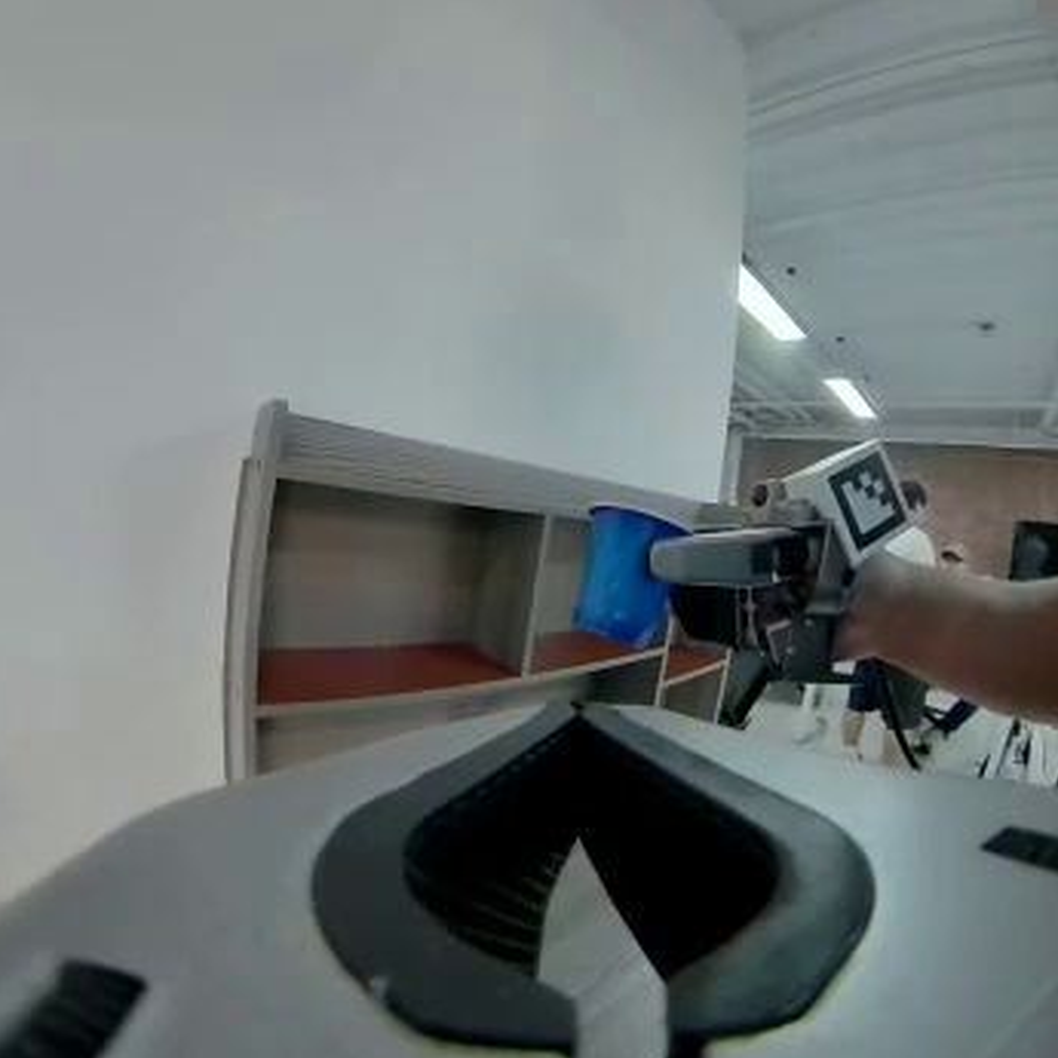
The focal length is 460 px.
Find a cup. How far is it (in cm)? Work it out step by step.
Location: (624, 571)
Opposite edges: (613, 641), (640, 509)
Span in the image = sqrt((640 - 613)**2 + (641 - 509)**2) = 135 px
Physical span ~ 8.1 cm
Distance = focal length * physical span / span in the image = 460 * 8.1 / 135 = 27.6 cm
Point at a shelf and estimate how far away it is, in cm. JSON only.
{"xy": [387, 596], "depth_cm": 55.6}
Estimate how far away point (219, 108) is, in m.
0.357
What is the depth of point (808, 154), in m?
1.678
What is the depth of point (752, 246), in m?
2.497
